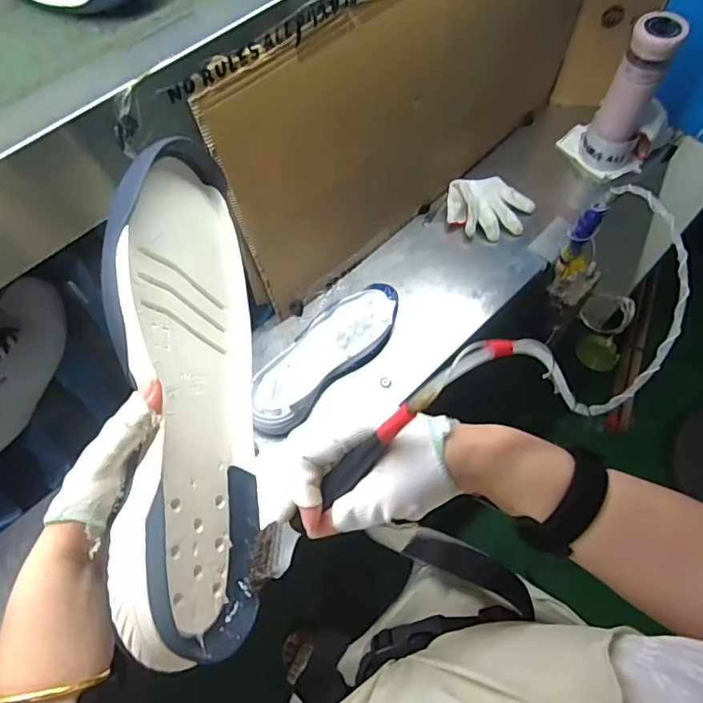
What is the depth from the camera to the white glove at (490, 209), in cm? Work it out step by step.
Opposite edges: (446, 208), (535, 208)
Actual size across the line of sight ≈ 14.9 cm
Size in pixels = 535 - 446 = 89 px
Focal length ≈ 500 px
Distance = focal length · actual size / size in pixels = 500 · 14.9 / 89 = 83.7 cm
